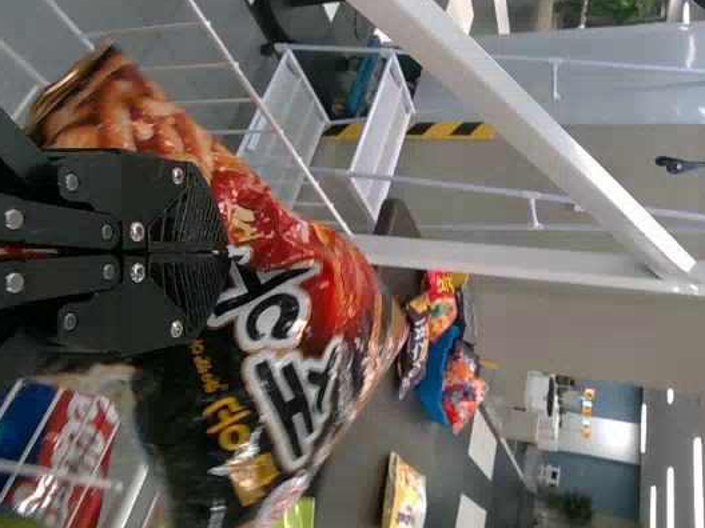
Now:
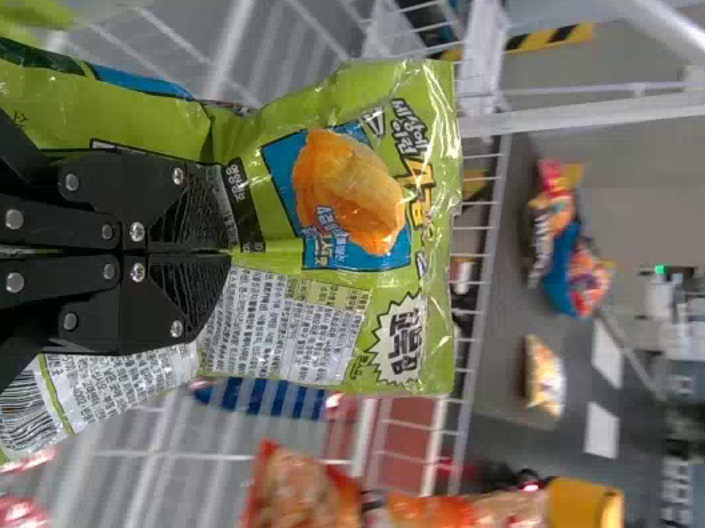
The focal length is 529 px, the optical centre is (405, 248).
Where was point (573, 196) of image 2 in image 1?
[457, 298]
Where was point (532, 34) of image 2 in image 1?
[436, 123]
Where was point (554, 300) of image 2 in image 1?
[427, 408]
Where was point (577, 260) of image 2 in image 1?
[455, 368]
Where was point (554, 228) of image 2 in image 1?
[433, 332]
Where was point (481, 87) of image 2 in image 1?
[377, 170]
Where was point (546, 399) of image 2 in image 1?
out of view
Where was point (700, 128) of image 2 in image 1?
[587, 244]
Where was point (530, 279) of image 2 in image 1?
[402, 388]
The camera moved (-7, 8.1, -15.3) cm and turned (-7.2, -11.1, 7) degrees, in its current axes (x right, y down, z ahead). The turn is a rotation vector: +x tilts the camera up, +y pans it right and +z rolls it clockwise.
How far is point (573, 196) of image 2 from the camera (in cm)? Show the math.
Same point in image 1: (457, 298)
Lens distortion: small
With the camera's turn undone = (457, 298) rotated by (7.2, 11.1, -7) degrees = (565, 219)
Parallax in y = 219 − 196 = 23 px
Pixels from centre = 219 − 248 = -29 px
Depth = (focal length × move down − pixels from centre × move ahead) / parallax = (529 × 8.1 − (-29) × (-15.3)) / 23 = (4284.9 − 443.7) / 23 = 3841.2 / 23 = 167.0 cm
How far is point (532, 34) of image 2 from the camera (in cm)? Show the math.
Same point in image 1: (436, 123)
Lens distortion: small
With the camera's turn undone = (436, 123) rotated by (7.2, 11.1, -7) degrees = (524, 36)
Parallax in x = 524 − 532 = -8 px, too small to triangulate
Depth ≈ 210.3 cm
